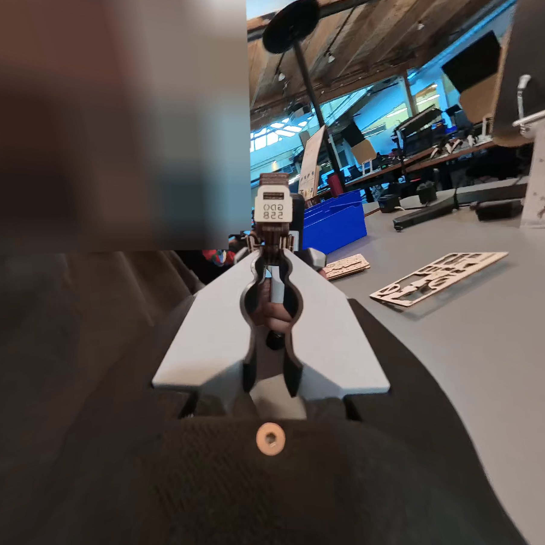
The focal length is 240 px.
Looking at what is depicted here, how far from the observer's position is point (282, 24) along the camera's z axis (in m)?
1.534

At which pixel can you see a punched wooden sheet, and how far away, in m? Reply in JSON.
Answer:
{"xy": [437, 276], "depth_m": 0.352}

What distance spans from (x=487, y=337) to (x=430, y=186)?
27.63 inches

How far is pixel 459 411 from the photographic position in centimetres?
18.6

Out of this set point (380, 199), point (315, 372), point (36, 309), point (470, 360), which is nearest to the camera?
point (315, 372)

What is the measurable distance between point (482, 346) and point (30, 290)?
383mm

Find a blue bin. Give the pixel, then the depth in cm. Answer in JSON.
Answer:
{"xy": [334, 223], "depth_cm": 69.4}

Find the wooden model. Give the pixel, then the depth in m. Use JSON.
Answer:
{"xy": [272, 229], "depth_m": 0.129}

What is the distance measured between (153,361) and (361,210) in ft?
2.392

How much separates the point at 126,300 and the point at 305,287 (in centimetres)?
22.3

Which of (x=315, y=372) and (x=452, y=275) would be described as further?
(x=452, y=275)

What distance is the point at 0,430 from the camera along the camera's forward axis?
0.442 feet

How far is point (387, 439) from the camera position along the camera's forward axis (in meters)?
0.050

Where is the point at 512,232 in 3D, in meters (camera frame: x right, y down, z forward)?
(0.399, -0.068, 0.401)

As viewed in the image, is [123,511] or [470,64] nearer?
[123,511]

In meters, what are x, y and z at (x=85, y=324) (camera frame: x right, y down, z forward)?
(-0.157, 0.043, 0.203)

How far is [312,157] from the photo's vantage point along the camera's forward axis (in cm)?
145.8

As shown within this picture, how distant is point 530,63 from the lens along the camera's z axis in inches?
15.76

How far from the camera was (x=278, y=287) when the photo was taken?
28.2cm

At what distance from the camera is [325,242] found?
708 millimetres
